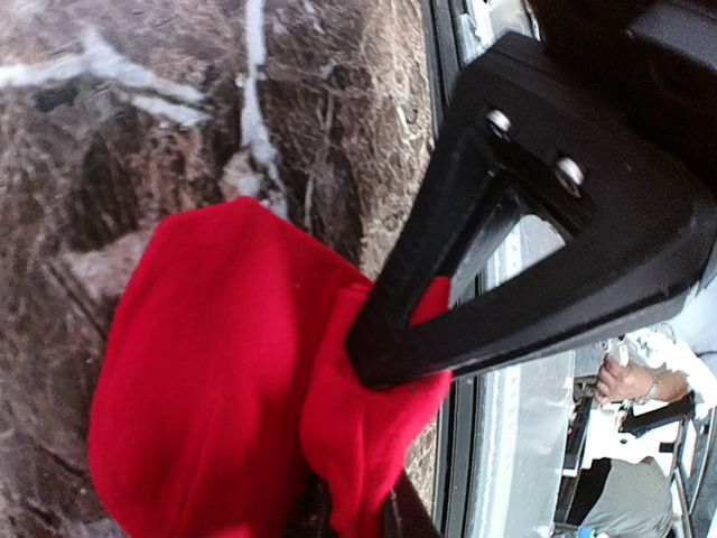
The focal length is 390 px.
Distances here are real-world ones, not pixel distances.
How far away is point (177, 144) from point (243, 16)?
0.138ft

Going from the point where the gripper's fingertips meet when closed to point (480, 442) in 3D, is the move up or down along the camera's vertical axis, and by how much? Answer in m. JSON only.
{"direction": "down", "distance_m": 0.044}

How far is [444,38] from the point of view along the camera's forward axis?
0.184m

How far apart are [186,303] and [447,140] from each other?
0.063 metres

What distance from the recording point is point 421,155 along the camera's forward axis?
0.151 metres

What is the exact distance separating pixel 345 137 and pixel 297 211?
3.3 cm

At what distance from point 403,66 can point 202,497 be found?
16.3 centimetres

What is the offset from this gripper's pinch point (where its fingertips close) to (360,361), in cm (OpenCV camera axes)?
(0.0, -3.2, -0.7)

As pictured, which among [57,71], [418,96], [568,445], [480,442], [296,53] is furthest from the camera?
[568,445]

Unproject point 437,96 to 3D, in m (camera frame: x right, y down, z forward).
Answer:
(0.042, -0.082, 0.166)

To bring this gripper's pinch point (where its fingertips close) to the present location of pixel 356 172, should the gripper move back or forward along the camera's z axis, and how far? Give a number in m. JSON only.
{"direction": "forward", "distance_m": 0.025}

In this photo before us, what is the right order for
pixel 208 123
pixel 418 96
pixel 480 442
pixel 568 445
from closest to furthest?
pixel 208 123, pixel 418 96, pixel 480 442, pixel 568 445

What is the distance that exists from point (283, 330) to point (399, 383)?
0.027 m

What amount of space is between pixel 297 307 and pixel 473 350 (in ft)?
0.129

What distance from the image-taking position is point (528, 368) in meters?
0.267

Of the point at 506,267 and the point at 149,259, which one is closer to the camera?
the point at 149,259

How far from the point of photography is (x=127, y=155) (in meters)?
0.061

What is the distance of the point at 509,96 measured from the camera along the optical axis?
6.8cm

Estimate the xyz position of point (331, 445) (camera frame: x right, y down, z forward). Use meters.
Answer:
(-0.004, 0.035, 0.072)

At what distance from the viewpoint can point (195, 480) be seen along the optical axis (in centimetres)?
6.2

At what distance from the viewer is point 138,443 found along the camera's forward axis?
0.056m

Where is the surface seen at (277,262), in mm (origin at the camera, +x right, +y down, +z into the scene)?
(-16, -2, 82)

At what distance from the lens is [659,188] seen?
4.4 centimetres

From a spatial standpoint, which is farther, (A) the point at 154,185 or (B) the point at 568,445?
(B) the point at 568,445

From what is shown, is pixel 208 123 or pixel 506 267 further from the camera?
pixel 506 267

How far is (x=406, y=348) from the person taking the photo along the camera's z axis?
0.077 meters

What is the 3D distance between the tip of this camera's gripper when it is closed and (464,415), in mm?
102
